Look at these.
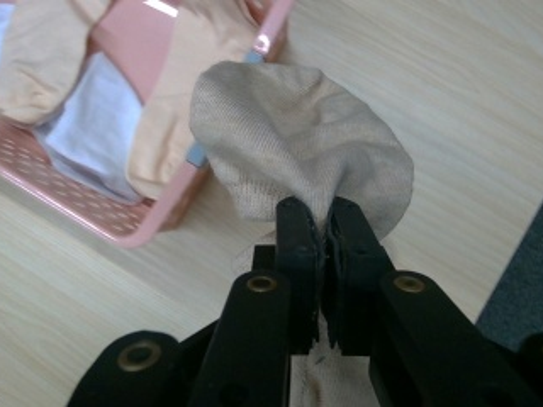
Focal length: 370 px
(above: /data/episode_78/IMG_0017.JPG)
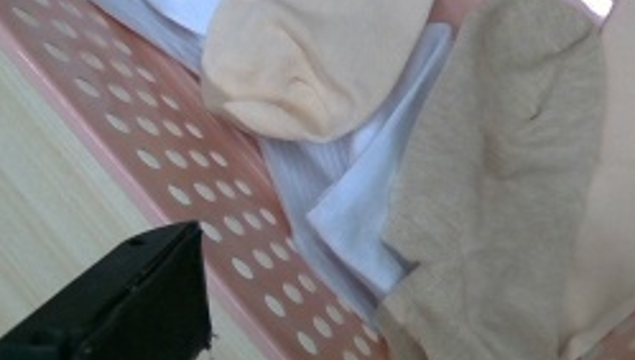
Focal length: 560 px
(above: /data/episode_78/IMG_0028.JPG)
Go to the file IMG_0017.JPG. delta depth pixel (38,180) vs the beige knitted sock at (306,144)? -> I'd say 4.5 inches.
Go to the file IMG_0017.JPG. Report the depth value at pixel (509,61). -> Roughly 11.6 inches from the viewpoint.
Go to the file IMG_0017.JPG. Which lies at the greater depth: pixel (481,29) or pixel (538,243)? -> I think pixel (538,243).
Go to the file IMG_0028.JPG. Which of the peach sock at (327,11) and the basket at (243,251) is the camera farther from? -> The more distant is the peach sock.
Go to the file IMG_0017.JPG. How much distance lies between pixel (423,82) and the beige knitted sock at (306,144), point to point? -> Roughly 8.6 inches in a straight line.
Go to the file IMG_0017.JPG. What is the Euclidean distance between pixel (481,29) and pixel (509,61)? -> 1.4 inches
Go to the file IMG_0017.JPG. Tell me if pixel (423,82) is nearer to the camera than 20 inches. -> yes
